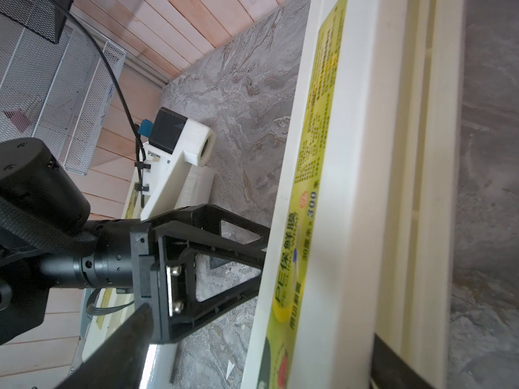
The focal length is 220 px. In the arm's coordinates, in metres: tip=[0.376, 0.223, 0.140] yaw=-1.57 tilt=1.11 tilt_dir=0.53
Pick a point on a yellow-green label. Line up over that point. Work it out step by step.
Yellow-green label: at (279, 349)
Going straight down, the gripper lands at: (269, 314)
Gap right in the image: about 0.010 m
Gap up in the image: about -0.012 m
Image right, in the arm's axes = (cos(yaw), sin(yaw)) = (cos(-1.57), sin(-1.57)) = (0.001, -1.000)
Image up, in the arm's axes = (-sin(yaw), cos(yaw)) = (1.000, 0.001)
Move = gap right * image right + gap up * image up = 0.010 * (0.001, -1.000) + (-0.012) * (1.000, 0.001) = (-0.012, -0.010) m
Target = tip + move = (0.376, 0.223) + (-0.012, -0.010) = (0.364, 0.213) m
Length of the move = sqrt((-0.012)^2 + (-0.010)^2) = 0.016 m
Lined up already (within 0.02 m)? 0.016 < 0.02, so yes
